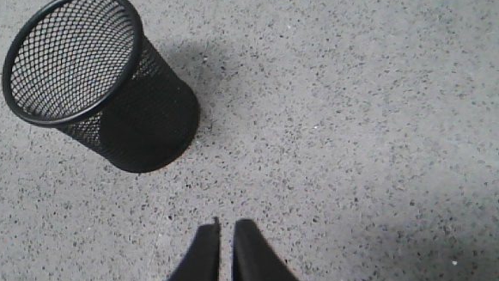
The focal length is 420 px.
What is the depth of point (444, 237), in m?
0.23
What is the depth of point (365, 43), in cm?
29.2
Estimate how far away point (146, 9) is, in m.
0.37
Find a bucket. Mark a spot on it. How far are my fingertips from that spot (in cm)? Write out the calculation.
Where the fingertips would meet: at (229, 253), depth: about 11.7 cm
Bucket: at (96, 84), depth: about 31.3 cm
Ahead = object depth - fingertip depth = 31.3 - 11.7 = 19.6 cm
Right of the fingertips: about -9.8 cm
Down from the fingertips: about -7.3 cm
Straight-line distance = sqrt(ahead^2 + right^2 + down^2) = sqrt(19.6^2 + (-9.8)^2 + (-7.3)^2) = 23.1 cm
